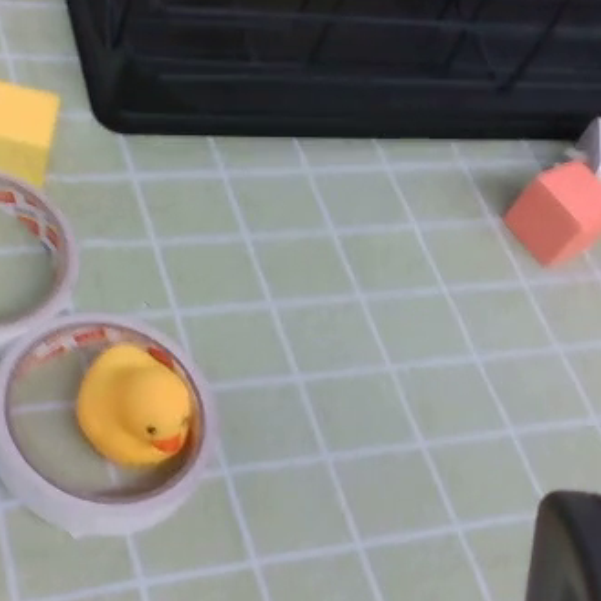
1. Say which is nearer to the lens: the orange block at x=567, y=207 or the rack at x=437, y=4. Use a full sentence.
The nearer to the camera, of the orange block at x=567, y=207 and the rack at x=437, y=4, is the orange block.
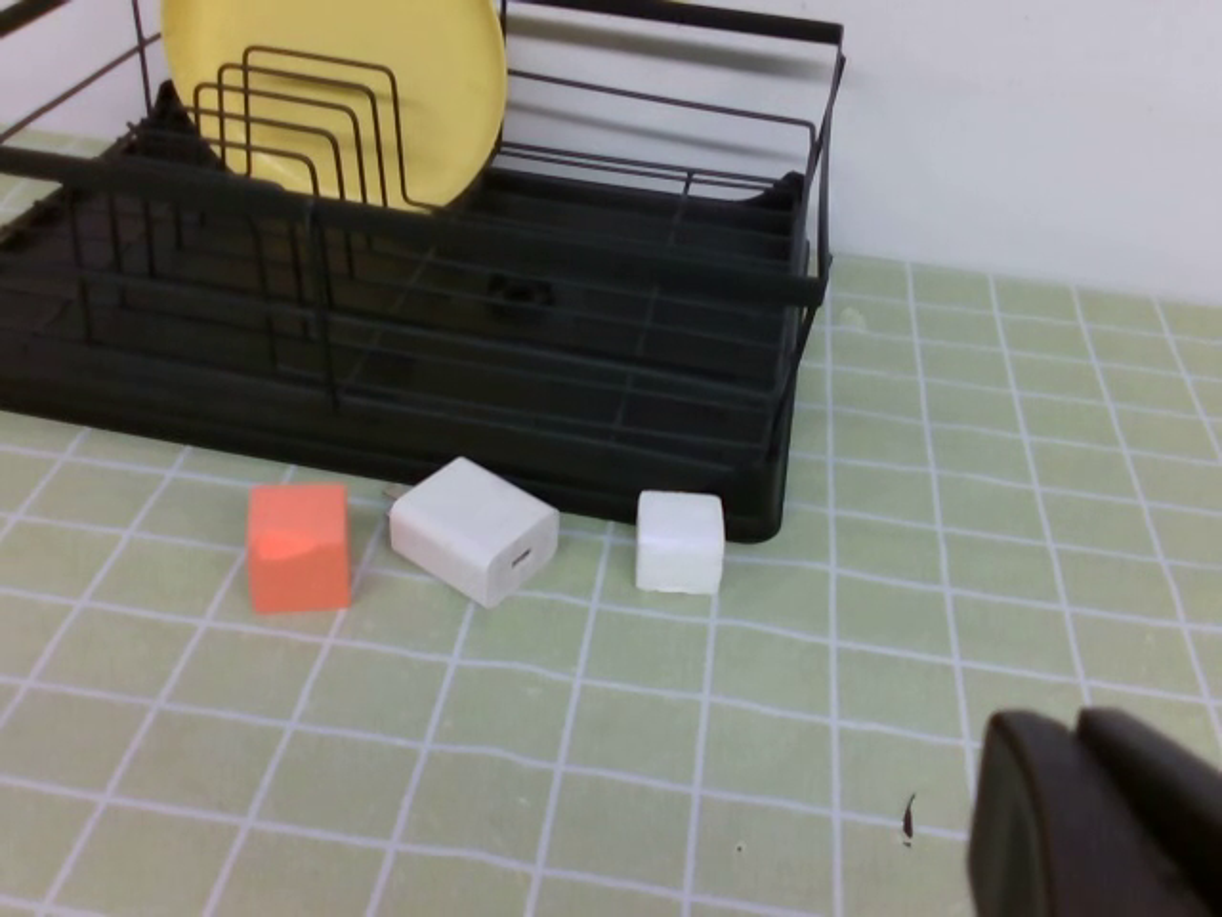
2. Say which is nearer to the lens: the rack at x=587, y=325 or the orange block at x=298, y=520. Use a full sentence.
The nearer to the camera, of the rack at x=587, y=325 and the orange block at x=298, y=520, is the orange block.
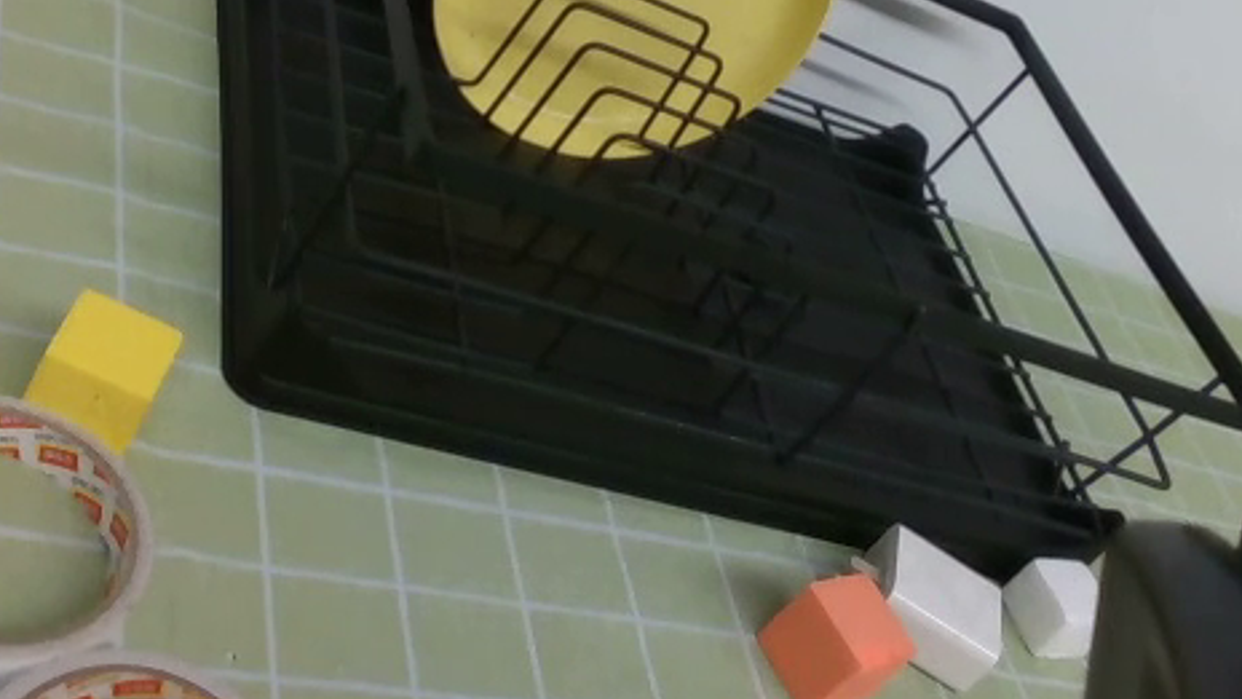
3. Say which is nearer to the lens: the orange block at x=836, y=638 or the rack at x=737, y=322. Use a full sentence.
The nearer to the camera, of the orange block at x=836, y=638 and the rack at x=737, y=322, is the orange block.
